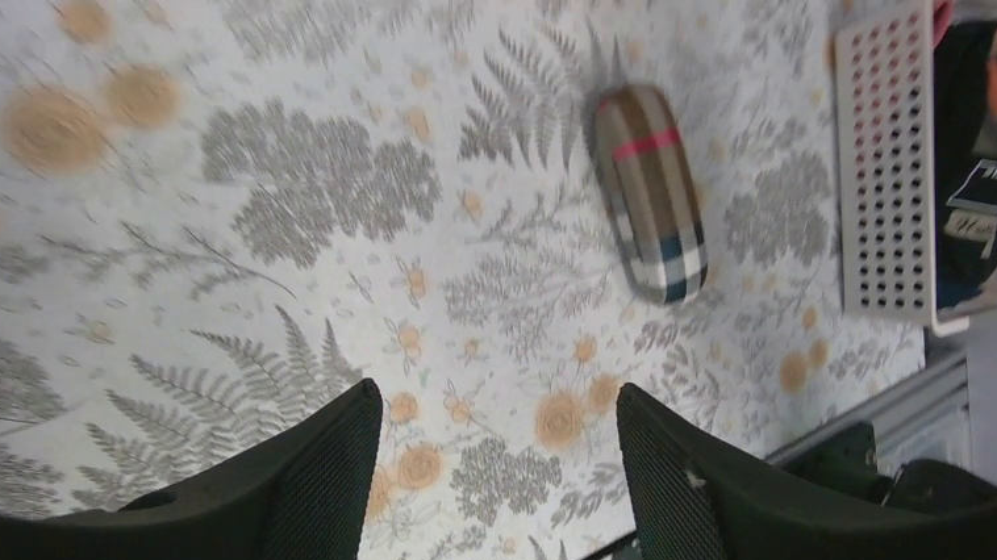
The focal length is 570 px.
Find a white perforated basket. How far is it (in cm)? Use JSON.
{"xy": [884, 46], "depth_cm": 48.7}
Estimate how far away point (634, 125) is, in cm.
37.4
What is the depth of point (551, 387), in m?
0.397
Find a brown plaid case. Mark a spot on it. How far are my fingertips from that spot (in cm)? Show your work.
Where the fingertips would meet: at (501, 393), depth ≈ 14.9 cm
Brown plaid case: at (639, 150), depth ≈ 37.5 cm
Forward = object depth - fingertip depth = 37.5 - 14.9 = 22.6 cm
Right of the fingertips ≈ 8.9 cm
Down from the fingertips ≈ -13.3 cm
Total distance = sqrt(forward^2 + right^2 + down^2) = sqrt(22.6^2 + 8.9^2 + (-13.3)^2) = 27.7 cm
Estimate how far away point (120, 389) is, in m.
0.276
